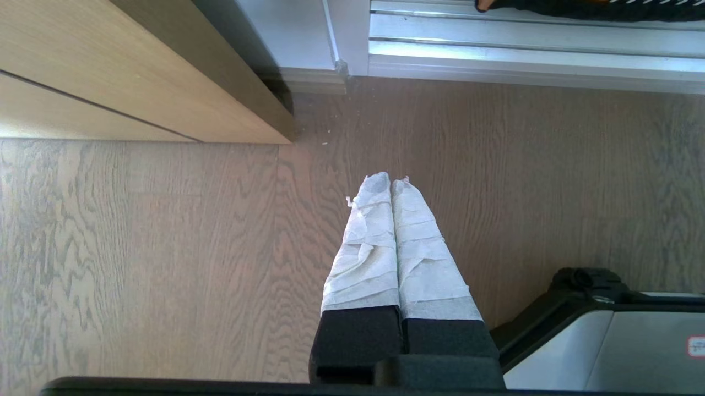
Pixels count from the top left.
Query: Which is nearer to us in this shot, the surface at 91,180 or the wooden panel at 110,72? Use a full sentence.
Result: Of the surface at 91,180 and the wooden panel at 110,72, the shallower in depth is the wooden panel at 110,72.
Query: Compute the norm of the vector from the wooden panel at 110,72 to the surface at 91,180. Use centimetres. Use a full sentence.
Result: distance from the wooden panel at 110,72 to the surface at 91,180 is roughly 45.4 cm
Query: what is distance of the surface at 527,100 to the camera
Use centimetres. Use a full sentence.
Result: The image puts the surface at 527,100 at a depth of 61.7 cm.
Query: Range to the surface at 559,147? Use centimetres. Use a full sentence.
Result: The range from the camera to the surface at 559,147 is 61.7 cm.
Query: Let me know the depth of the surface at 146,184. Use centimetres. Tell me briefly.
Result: The camera depth at the surface at 146,184 is 62.9 cm.
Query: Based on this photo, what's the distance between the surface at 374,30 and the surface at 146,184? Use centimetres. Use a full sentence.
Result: The surface at 374,30 and the surface at 146,184 are 47.0 cm apart.
